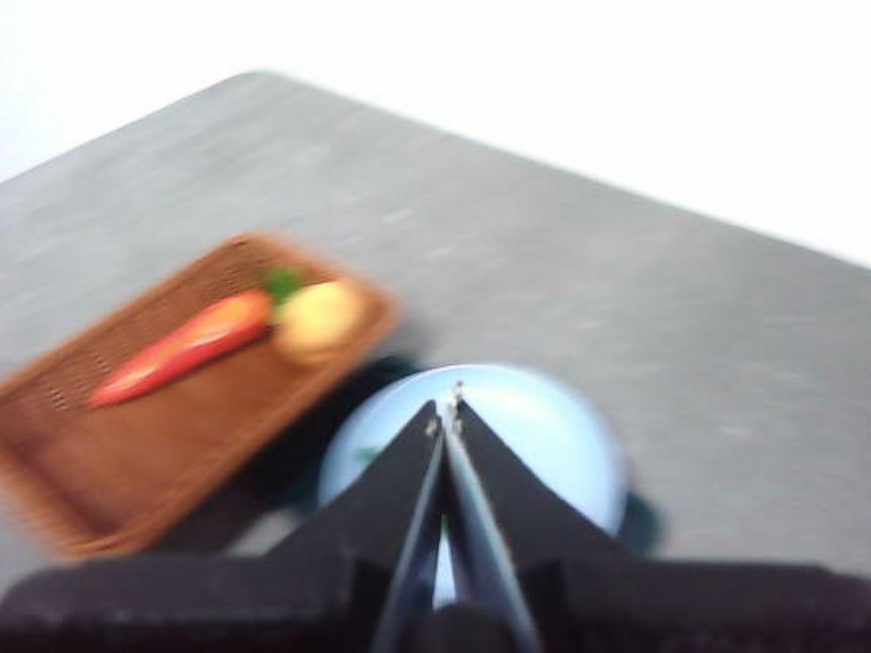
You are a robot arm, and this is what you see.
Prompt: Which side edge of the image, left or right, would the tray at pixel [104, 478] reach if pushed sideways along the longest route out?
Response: right

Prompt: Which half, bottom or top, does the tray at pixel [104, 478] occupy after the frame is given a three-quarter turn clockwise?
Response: bottom

